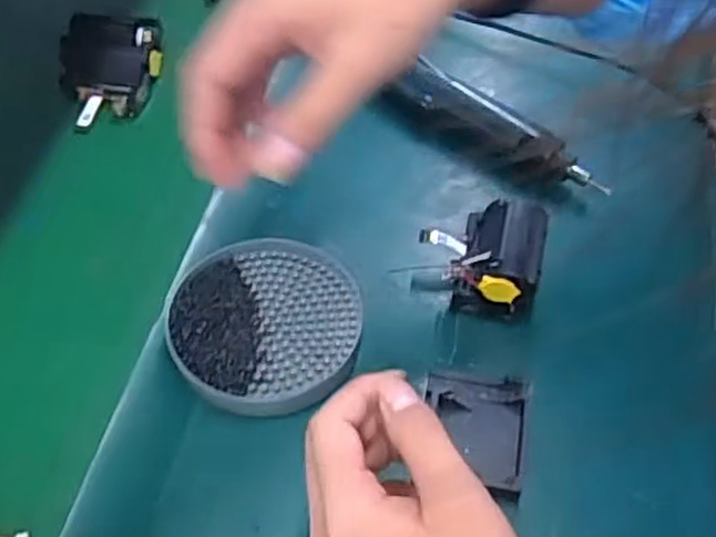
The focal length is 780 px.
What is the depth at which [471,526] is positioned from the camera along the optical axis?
11.71 inches

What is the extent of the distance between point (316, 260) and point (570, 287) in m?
0.17

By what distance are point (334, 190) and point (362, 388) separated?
9.21 inches

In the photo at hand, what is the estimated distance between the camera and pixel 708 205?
56.9cm

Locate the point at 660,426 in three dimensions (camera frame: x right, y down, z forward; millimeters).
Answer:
(190, 100, 478)

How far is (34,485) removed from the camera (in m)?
0.47

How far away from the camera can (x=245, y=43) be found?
35.0cm

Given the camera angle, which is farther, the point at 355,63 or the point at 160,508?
the point at 160,508

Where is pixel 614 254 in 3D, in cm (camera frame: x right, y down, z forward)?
(17.7, -1.0, 53.0)

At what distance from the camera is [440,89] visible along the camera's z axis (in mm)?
575

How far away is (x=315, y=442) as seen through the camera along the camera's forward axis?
1.062ft

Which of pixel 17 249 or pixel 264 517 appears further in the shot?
pixel 17 249

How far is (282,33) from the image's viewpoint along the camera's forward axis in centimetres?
35.1

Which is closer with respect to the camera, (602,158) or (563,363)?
(563,363)

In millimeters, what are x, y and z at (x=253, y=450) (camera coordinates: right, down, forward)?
(-59, 102, 439)

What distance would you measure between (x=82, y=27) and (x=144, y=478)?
0.38 meters

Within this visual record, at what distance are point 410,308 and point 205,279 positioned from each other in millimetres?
129

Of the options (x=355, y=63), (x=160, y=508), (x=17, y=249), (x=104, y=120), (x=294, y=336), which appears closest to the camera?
(x=355, y=63)

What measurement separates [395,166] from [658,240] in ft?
0.64

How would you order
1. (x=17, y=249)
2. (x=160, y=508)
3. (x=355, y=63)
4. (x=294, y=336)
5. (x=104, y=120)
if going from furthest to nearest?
(x=104, y=120) > (x=17, y=249) > (x=294, y=336) > (x=160, y=508) > (x=355, y=63)

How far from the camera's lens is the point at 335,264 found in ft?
1.65

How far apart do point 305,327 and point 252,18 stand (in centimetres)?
19.4

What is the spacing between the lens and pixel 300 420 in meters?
0.45
